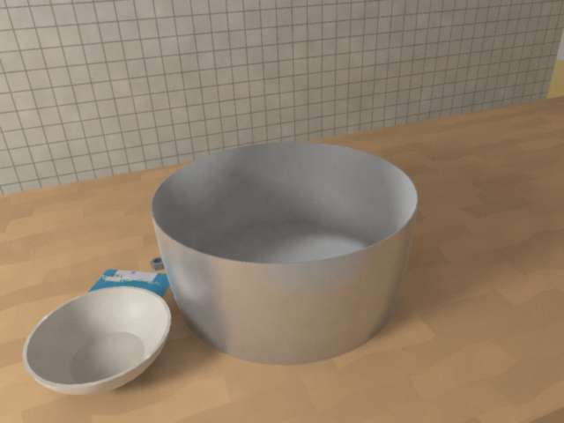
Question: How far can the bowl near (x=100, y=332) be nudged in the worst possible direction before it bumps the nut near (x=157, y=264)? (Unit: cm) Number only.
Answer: 8

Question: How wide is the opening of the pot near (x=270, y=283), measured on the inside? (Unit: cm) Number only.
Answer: 26

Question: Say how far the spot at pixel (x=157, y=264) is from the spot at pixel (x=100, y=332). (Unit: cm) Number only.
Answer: 11

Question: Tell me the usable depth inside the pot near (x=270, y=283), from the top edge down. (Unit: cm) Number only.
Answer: 11

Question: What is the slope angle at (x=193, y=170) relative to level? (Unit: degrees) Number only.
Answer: 90

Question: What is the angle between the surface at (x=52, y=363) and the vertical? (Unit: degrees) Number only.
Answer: 47

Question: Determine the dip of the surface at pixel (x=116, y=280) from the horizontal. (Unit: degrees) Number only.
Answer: 0

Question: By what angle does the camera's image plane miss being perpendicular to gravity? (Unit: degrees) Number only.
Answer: 61

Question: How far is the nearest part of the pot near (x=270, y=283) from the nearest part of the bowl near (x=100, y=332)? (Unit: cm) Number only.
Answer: 1

